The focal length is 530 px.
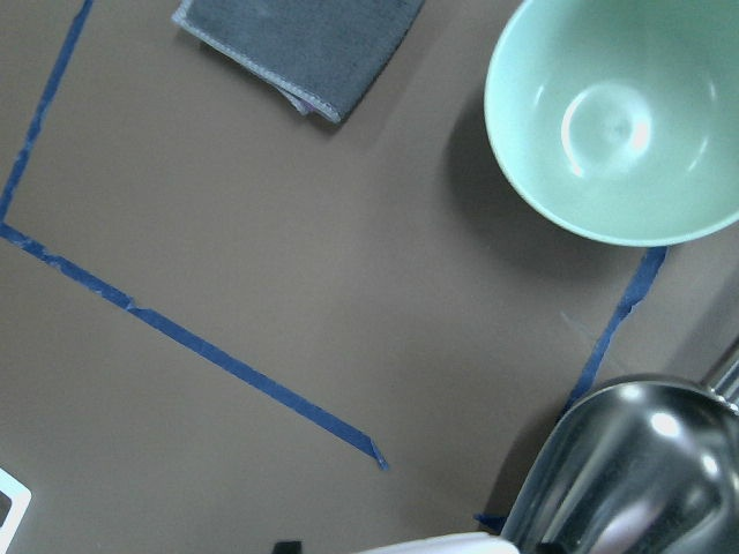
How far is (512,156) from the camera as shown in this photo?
0.832 ft

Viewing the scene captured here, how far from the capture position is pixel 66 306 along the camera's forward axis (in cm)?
36.1

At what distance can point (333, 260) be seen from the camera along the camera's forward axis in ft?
1.049

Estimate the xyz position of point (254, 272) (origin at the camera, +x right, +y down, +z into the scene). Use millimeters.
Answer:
(-72, -1, 331)

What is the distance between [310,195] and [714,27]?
220 millimetres

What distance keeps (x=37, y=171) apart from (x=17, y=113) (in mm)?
46

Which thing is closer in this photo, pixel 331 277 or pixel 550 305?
pixel 550 305

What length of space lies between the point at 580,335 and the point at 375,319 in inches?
4.43

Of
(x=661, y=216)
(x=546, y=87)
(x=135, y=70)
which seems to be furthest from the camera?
(x=135, y=70)

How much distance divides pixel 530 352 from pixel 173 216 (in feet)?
0.772

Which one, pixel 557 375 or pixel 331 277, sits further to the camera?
pixel 331 277

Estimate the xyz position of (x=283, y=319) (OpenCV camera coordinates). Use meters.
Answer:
(-0.053, 0.027, 0.325)

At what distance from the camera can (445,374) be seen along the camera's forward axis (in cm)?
30.2

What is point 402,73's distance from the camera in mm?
314

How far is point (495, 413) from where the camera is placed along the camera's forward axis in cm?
29.5

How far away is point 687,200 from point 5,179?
1.402ft

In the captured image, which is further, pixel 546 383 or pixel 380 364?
pixel 380 364

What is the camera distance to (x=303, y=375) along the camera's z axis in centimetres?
32.1

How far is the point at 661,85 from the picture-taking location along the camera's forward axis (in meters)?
0.266

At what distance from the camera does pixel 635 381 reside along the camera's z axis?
9.87 inches

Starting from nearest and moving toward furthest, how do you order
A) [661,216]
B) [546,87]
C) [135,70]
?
[661,216] → [546,87] → [135,70]

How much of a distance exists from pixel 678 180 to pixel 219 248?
0.848 feet

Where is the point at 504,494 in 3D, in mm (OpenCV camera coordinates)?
(73, 120, 292)
